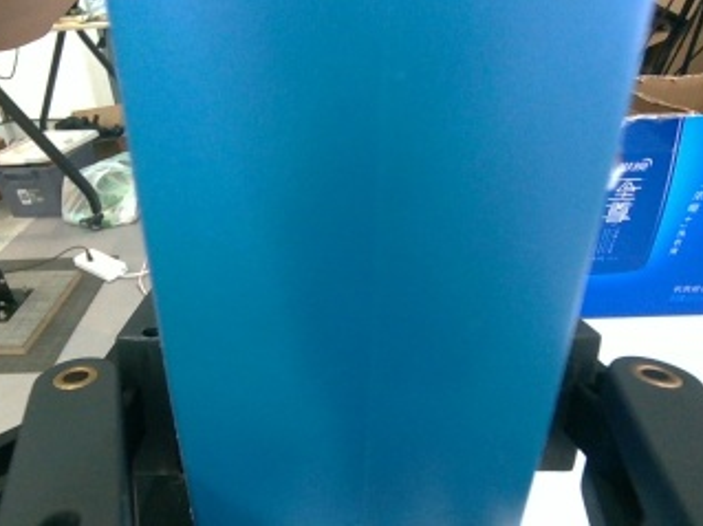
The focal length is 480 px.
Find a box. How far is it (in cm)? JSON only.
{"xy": [677, 249], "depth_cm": 34.6}
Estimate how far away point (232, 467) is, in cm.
6.8
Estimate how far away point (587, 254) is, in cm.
5.4
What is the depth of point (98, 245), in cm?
206.1
